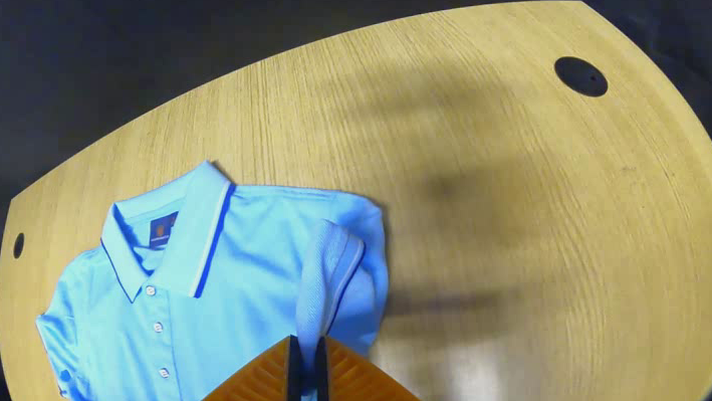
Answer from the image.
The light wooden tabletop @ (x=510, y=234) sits 0.192 m from the camera.
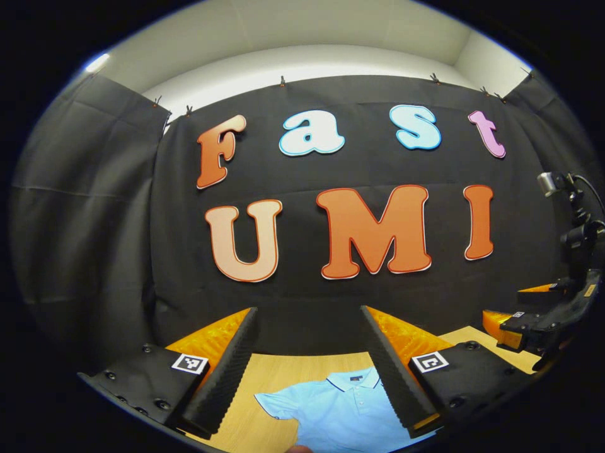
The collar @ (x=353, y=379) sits 0.431 m from the camera.
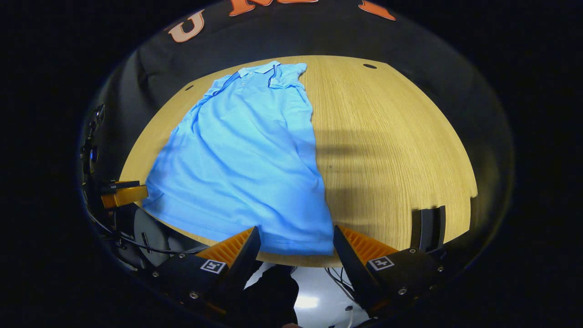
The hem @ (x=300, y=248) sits 0.132 m from the camera.
